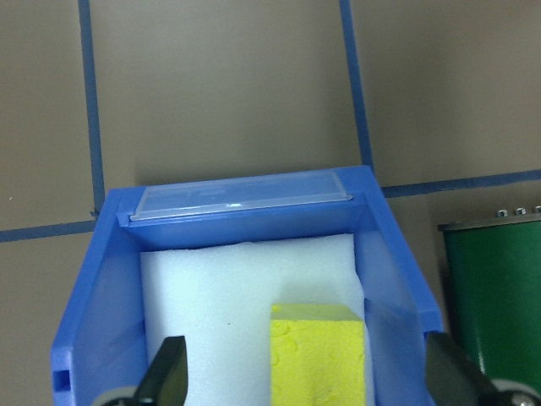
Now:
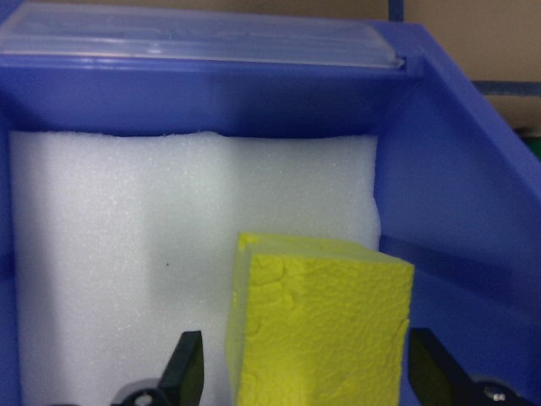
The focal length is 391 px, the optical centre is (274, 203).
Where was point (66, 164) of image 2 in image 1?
[169, 268]
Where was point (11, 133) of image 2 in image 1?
[140, 253]
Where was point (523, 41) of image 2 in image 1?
[465, 148]
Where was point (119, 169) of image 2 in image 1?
[198, 268]
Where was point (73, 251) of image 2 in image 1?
[176, 318]
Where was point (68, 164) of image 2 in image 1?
[170, 268]
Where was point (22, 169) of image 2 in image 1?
[146, 273]
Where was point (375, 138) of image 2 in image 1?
[352, 235]
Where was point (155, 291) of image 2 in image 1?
[223, 340]
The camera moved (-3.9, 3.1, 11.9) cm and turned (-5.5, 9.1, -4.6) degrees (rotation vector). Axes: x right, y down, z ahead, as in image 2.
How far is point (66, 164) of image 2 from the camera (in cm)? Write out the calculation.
In image 1: (169, 268)
Lens distortion: small
With the camera's turn undone = (169, 268) rotated by (5.5, -9.1, 4.6) degrees = (97, 221)
Shift in y = 221 - 164 = 57 px
Pixels from centre = 221 - 203 = 18 px
Depth = (focal length × move down - pixels from centre × move ahead) / shift = (391 × 3.1 - 18 × 11.9) / 57 = (1212.1 - 214.2) / 57 = 997.9 / 57 = 17.5 cm
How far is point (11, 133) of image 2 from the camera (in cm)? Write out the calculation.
In image 1: (140, 253)
Lens distortion: small
With the camera's turn undone = (140, 253) rotated by (5.5, -9.1, 4.6) degrees = (65, 203)
Shift in y = 203 - 133 = 70 px
Pixels from centre = 203 - 203 = 0 px
Depth = (focal length × move down - pixels from centre × move ahead) / shift = (391 × 3.1 - 0 × 11.9) / 70 = (1212.1 - 0) / 70 = 1212.1 / 70 = 17.3 cm
